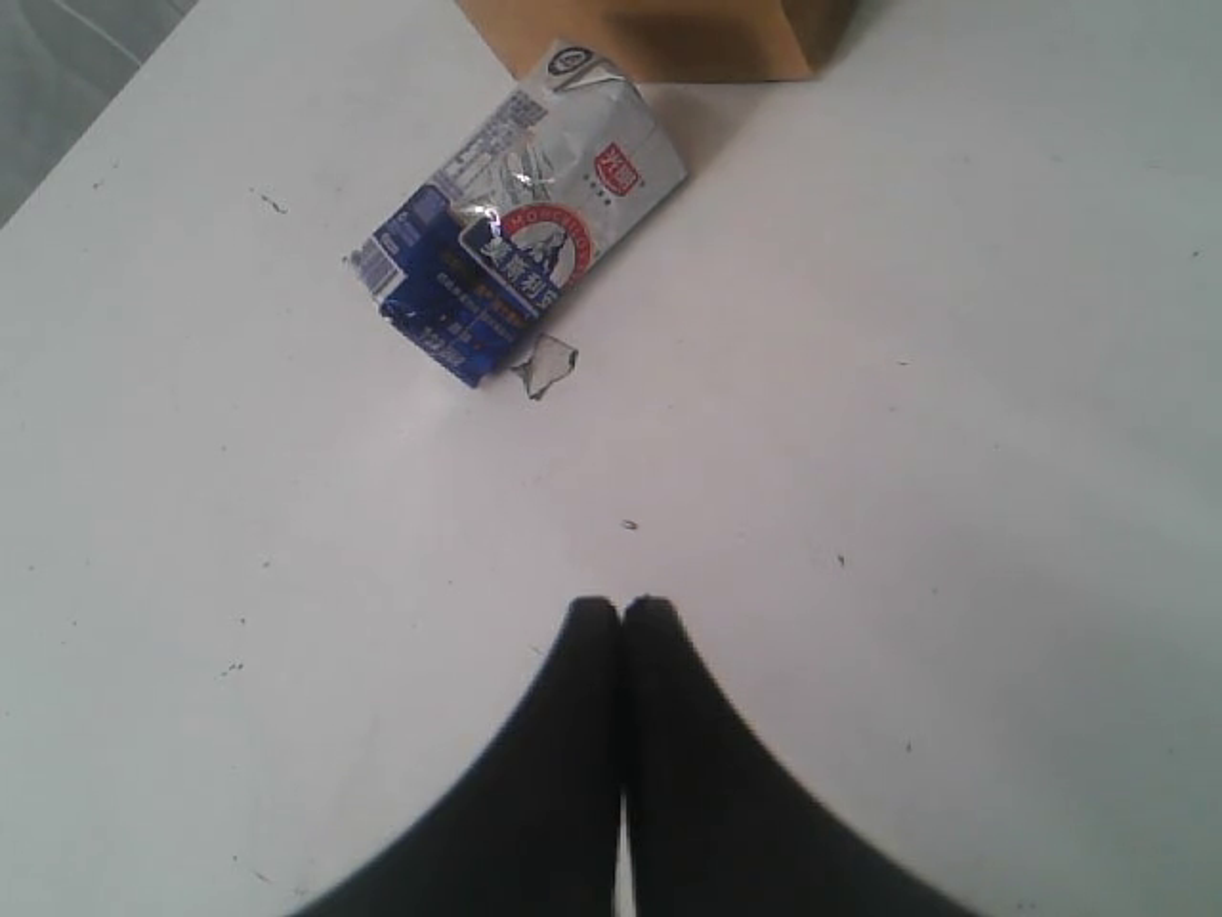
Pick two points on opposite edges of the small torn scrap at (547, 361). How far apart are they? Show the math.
Physical size ~ 1.8 cm
Edges: (524, 385), (565, 344)
Apparent size = sqrt((565 - 524)**2 + (385 - 344)**2) = 58 px
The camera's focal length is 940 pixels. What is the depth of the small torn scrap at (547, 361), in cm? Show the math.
Distance from the camera = focal length * physical size / apparent size = 940 * 1.8 / 58 = 29.2 cm
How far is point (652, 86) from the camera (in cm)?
32.9
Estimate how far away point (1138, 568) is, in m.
0.176
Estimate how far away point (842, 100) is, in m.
0.279
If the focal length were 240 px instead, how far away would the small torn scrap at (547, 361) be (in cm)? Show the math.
Distance from the camera = focal length * physical size / apparent size = 240 * 1.8 / 58 = 7.4 cm
